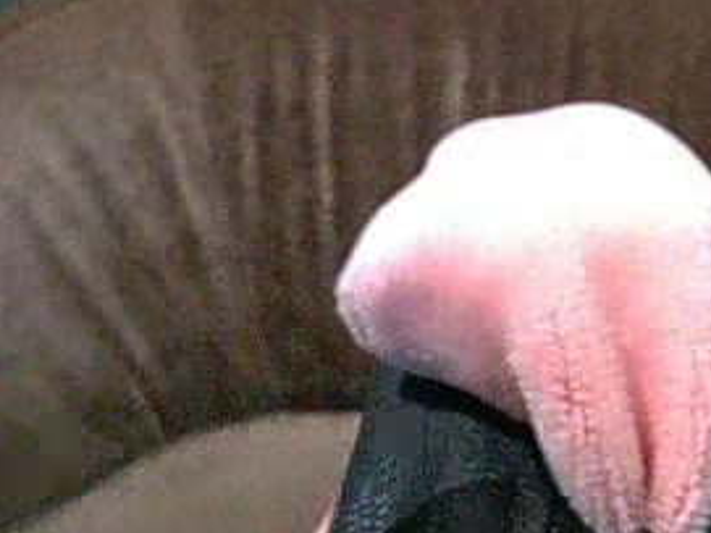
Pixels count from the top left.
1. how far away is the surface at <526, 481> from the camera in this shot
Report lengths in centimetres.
6.2
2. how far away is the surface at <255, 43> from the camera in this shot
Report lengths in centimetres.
79.8
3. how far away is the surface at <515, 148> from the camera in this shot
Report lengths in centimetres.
6.8
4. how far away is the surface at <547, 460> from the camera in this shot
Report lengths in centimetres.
6.2
